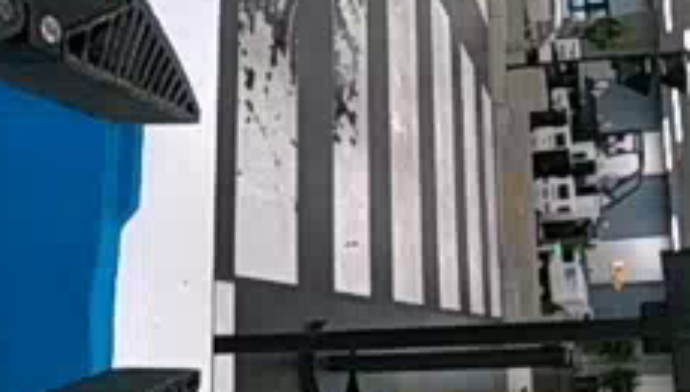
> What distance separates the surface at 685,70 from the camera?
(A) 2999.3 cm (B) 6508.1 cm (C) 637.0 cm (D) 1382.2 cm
(C) 637.0 cm
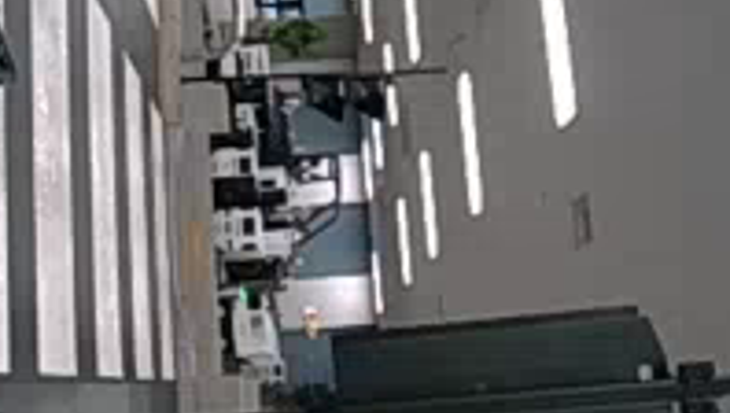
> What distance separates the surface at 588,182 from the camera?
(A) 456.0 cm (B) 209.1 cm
(A) 456.0 cm
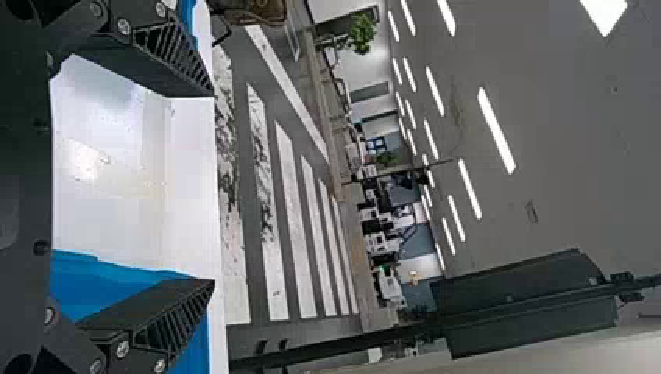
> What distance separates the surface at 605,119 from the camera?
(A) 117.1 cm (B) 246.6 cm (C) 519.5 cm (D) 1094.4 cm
(B) 246.6 cm
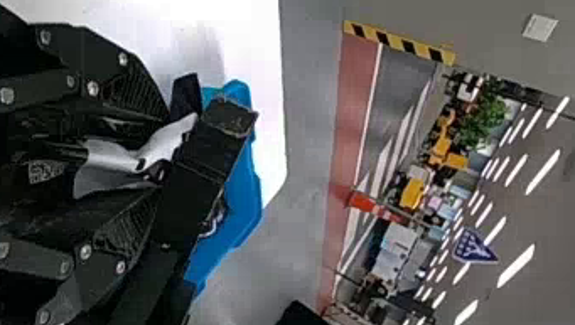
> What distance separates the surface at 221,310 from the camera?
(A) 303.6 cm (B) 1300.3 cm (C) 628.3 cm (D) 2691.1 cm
(A) 303.6 cm
